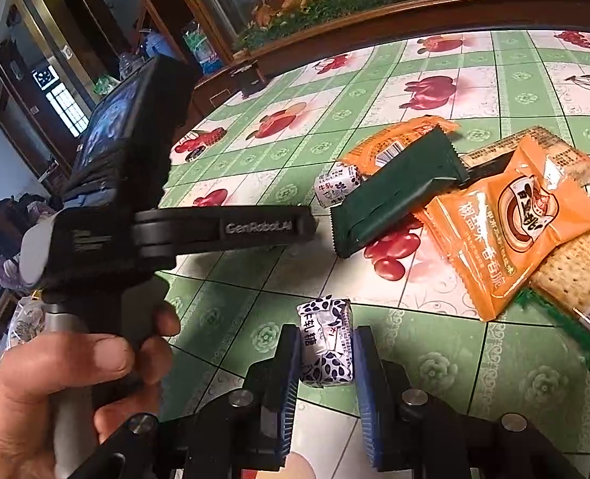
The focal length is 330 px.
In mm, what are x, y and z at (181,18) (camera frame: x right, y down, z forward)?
(-600, -1115, 1335)

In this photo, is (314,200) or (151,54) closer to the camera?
(314,200)

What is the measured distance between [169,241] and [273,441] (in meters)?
0.084

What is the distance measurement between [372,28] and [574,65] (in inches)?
37.55

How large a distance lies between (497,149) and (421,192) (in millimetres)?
68

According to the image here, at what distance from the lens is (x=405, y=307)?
0.158 metres

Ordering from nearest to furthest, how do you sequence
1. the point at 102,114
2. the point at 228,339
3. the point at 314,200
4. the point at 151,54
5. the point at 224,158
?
the point at 102,114, the point at 228,339, the point at 314,200, the point at 224,158, the point at 151,54

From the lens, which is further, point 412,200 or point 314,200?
point 314,200

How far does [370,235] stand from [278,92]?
0.440m

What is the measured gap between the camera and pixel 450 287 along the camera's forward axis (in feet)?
0.503

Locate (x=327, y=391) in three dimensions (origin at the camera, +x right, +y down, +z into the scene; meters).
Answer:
(0.014, 0.073, 0.147)

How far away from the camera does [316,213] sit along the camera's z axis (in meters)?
0.246

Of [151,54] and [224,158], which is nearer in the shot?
[224,158]

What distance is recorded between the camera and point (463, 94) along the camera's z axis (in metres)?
0.279

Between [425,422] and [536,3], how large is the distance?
122.8 centimetres

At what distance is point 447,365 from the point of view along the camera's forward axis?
128 mm

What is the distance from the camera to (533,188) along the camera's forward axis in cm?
12.9

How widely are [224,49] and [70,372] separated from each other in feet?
5.138

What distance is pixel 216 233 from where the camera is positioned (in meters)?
0.134

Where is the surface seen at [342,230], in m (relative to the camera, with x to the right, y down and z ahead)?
(0.030, -0.006, 0.209)

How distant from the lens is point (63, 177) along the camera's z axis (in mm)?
3370

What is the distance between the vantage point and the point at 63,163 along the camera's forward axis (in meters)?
3.087

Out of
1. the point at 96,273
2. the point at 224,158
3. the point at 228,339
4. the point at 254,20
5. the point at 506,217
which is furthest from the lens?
the point at 254,20
